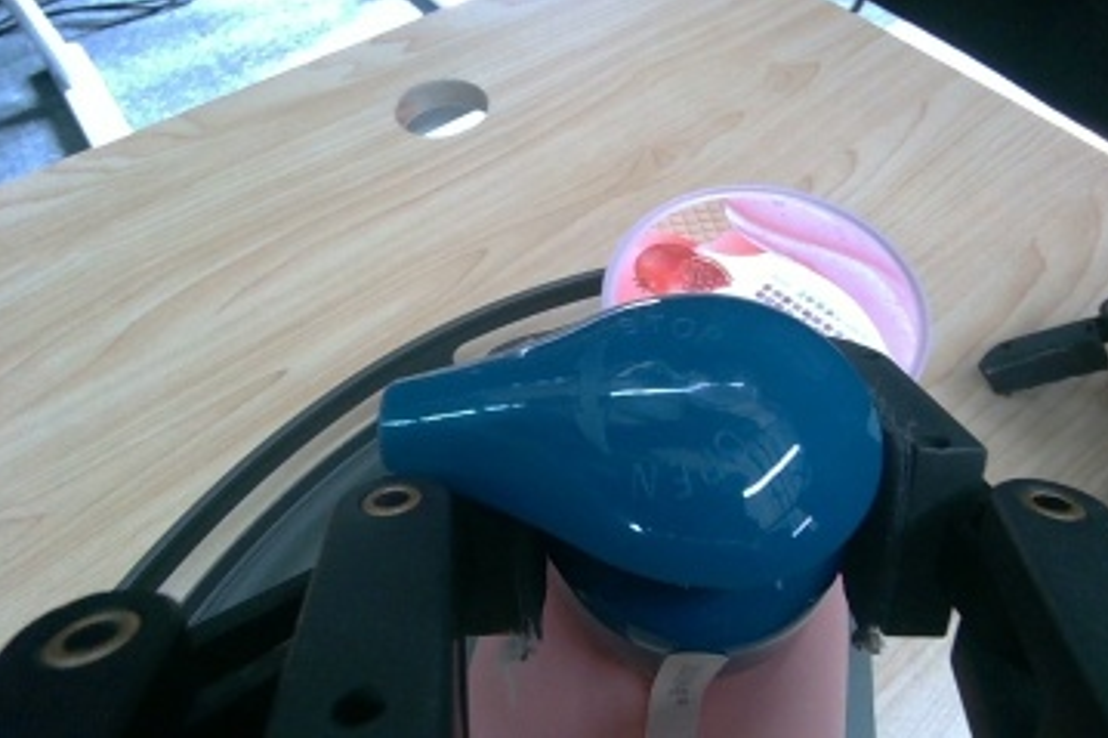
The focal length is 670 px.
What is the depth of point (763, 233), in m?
0.213
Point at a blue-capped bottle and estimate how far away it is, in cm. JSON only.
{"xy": [646, 440], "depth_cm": 7.4}
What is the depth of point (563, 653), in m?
0.093
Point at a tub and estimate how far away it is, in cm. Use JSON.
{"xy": [770, 282], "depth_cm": 20.2}
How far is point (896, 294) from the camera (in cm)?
20.0
